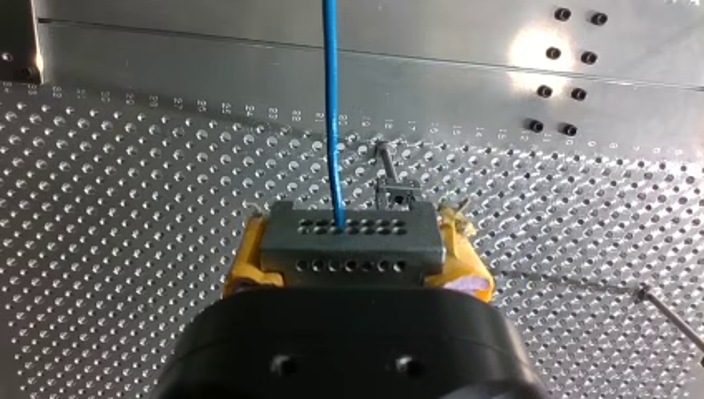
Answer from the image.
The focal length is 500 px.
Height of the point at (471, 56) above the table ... 0.0 centimetres
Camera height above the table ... 42.7 centimetres
